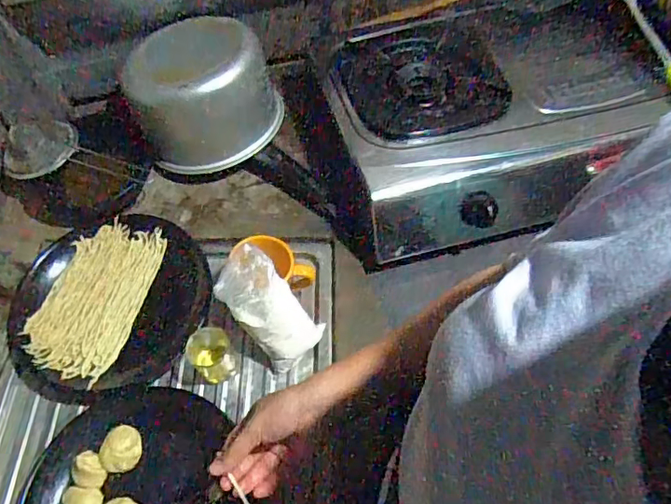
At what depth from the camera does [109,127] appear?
761mm

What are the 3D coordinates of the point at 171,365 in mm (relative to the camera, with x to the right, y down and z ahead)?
(-207, 143, 650)

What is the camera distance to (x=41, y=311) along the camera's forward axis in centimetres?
66.4

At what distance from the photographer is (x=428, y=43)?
0.738 meters

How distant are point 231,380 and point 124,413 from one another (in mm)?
130

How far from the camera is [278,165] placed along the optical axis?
0.794 metres

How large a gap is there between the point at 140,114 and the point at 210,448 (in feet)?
1.566

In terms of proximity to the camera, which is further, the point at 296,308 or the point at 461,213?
the point at 461,213

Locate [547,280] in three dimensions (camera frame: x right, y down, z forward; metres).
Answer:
(0.107, 0.014, 0.276)

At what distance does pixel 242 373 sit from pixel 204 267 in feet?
0.545

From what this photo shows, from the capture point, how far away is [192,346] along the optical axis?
62.9 cm

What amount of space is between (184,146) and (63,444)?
0.449 meters

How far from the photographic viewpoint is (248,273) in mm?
597

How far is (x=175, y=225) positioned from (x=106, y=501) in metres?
0.364

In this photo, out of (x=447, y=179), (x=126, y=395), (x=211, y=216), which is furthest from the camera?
(x=211, y=216)

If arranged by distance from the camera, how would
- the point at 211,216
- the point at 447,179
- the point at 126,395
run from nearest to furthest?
the point at 126,395 < the point at 447,179 < the point at 211,216

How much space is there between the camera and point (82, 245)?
0.719 m

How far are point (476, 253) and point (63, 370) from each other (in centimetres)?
55.6

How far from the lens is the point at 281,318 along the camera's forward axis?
0.621 meters

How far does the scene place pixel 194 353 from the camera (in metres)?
0.632

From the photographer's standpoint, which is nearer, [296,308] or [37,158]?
[296,308]

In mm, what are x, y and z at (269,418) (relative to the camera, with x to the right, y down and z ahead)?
(-61, 152, 479)
